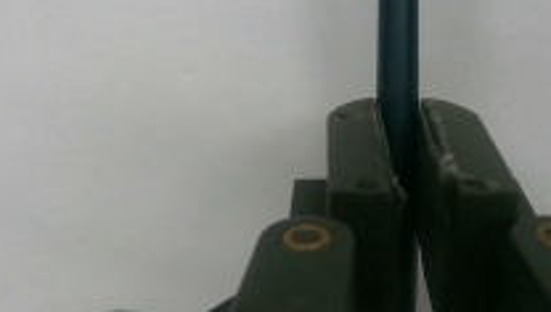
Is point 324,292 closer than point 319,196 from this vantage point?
Yes

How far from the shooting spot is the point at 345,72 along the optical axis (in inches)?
4.73

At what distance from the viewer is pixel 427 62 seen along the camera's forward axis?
0.12 m

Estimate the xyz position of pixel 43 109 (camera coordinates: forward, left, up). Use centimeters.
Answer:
(13.1, 4.9, 1.0)

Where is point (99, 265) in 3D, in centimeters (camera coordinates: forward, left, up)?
(12.9, 3.7, -2.4)

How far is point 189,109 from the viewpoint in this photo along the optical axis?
12.6cm

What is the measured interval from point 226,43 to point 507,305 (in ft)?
0.26

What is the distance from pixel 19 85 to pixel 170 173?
0.04m

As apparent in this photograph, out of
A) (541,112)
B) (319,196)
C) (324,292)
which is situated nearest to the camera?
(324,292)

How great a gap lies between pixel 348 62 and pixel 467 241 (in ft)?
0.18

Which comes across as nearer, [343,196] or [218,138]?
[343,196]

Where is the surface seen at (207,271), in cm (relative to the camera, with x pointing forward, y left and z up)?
(12.5, 1.4, -2.5)

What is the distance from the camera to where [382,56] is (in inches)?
4.08

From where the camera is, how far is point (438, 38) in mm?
117

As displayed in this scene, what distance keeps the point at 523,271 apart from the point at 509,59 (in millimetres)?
62

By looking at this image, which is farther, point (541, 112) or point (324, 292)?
point (541, 112)

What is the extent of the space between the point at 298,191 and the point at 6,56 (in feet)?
0.25

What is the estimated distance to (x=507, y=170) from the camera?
0.08 m

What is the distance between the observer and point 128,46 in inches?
5.04

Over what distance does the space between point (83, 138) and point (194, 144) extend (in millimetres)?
24

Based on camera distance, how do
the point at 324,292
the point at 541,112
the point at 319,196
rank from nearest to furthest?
the point at 324,292 → the point at 319,196 → the point at 541,112

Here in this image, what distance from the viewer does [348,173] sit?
0.08 meters

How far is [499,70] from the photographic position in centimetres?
11.5
